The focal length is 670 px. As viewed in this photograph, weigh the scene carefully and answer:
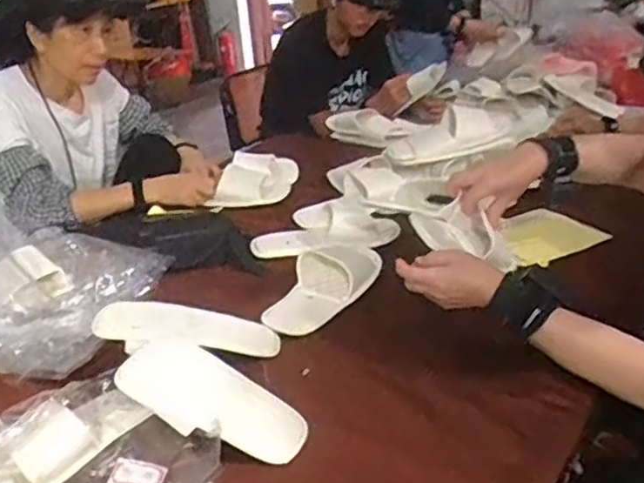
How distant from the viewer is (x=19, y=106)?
133.4 centimetres

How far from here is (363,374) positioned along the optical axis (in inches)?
33.17

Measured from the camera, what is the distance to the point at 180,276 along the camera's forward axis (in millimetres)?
1096

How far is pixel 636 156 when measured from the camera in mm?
1070

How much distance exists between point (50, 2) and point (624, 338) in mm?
1174

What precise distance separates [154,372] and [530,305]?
1.508 feet

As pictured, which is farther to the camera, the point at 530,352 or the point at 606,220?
the point at 606,220

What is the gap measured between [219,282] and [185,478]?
0.42 meters

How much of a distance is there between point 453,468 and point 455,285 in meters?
0.24

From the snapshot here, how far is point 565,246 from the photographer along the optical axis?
122.4 cm

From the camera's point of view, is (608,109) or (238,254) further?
(608,109)

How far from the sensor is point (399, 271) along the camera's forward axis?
0.88m

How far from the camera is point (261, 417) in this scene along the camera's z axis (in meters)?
0.76

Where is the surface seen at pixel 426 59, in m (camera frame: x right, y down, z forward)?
(0.401, -0.699, 2.610)

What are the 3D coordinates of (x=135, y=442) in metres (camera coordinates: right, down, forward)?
(-0.207, 0.223, 0.741)

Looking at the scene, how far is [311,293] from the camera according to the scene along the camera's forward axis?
1.01m

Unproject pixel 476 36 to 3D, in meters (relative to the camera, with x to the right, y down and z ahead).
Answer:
(0.583, -0.773, 2.577)

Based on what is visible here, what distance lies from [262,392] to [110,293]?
348 mm

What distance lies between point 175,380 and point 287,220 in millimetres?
586

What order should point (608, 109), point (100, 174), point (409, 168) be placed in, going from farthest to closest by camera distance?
1. point (608, 109)
2. point (100, 174)
3. point (409, 168)

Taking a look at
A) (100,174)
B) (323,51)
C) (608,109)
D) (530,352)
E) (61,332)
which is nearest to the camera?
(530,352)

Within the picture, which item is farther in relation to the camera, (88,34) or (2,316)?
(88,34)

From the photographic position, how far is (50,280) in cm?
107.9
